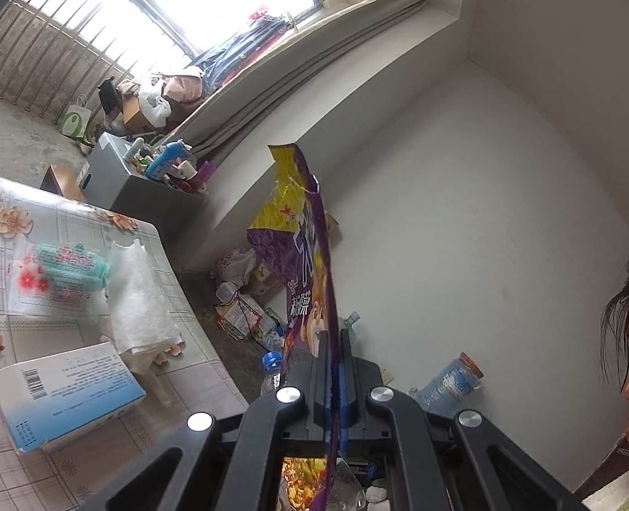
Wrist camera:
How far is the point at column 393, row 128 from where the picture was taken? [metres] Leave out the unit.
1.845
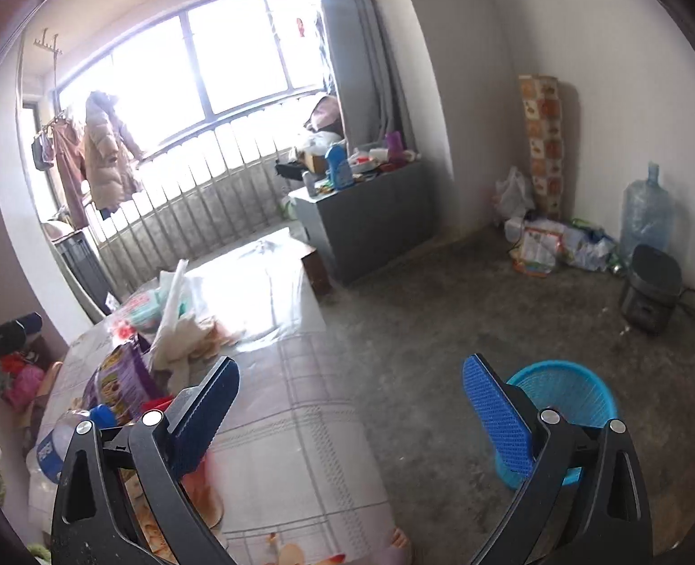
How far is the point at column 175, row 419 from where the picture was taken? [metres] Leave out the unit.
0.064
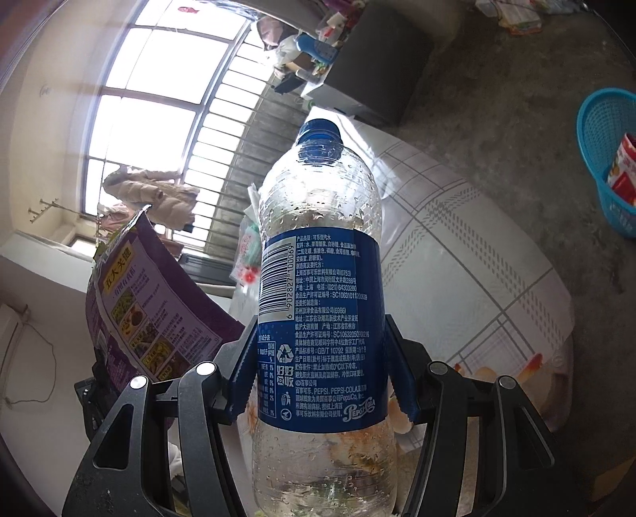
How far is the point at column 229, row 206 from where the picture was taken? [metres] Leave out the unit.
2.345
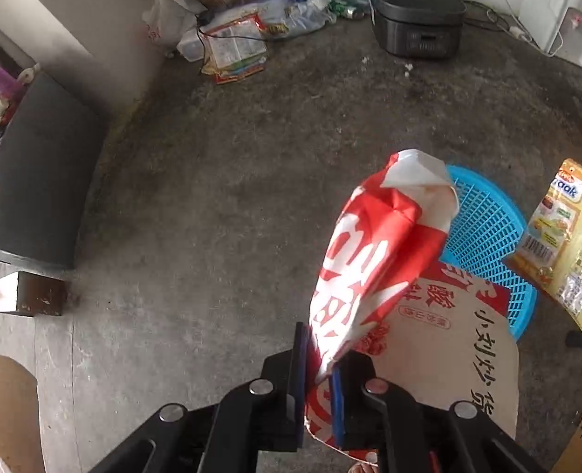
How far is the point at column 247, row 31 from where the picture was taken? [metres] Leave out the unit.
0.713
